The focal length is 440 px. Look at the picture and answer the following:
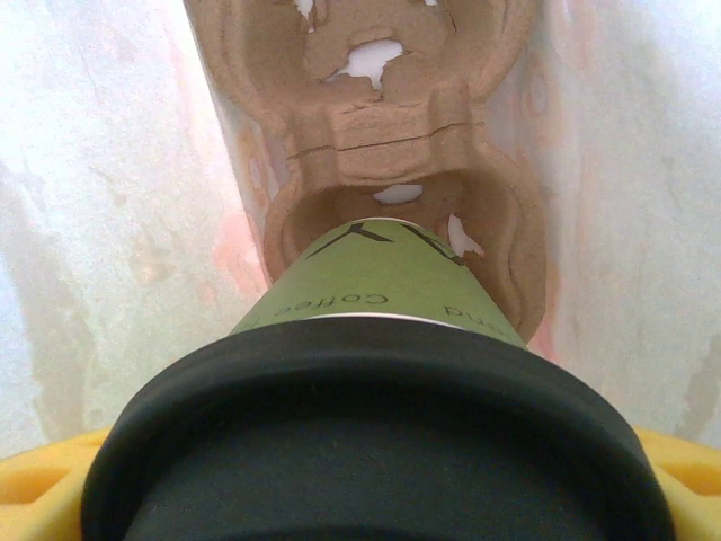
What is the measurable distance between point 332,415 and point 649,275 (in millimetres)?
199

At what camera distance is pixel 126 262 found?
0.207 m

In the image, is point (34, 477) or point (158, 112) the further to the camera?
point (158, 112)

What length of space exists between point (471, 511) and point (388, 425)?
0.012m

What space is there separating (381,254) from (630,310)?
162mm

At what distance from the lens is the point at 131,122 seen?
0.181 metres

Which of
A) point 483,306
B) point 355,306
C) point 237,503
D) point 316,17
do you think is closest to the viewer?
point 237,503

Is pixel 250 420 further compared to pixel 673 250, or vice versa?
pixel 673 250

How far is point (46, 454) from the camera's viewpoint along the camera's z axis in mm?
73

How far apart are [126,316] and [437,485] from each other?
211 millimetres

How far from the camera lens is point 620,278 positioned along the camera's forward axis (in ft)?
0.656

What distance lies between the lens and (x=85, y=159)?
7.45 inches

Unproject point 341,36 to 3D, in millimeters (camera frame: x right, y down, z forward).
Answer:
(-5, -84, 156)

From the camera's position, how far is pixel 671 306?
0.202m

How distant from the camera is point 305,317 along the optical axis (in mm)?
68

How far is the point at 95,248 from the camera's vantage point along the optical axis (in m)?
0.206

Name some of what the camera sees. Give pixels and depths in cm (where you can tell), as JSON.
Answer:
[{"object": "takeout coffee", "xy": [383, 289], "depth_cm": 7.6}, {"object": "pulp carrier", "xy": [383, 124]}, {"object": "black lid", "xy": [372, 418], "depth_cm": 5.1}]

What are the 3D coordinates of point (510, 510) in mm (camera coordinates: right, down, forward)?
(17, 26, 48)
